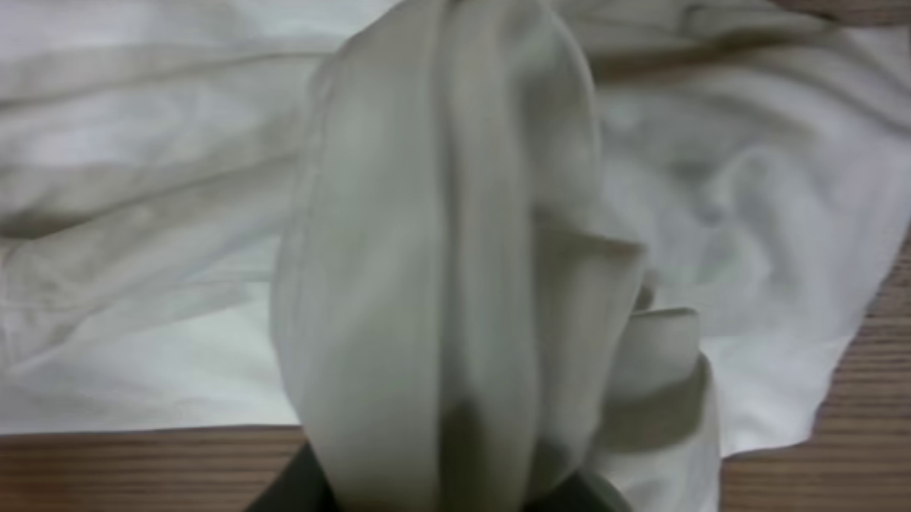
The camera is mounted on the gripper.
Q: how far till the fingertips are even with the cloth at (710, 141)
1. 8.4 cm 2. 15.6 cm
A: 1
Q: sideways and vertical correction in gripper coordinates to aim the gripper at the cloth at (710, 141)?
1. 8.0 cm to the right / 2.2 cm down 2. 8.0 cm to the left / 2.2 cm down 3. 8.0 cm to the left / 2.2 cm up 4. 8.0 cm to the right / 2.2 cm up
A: 4
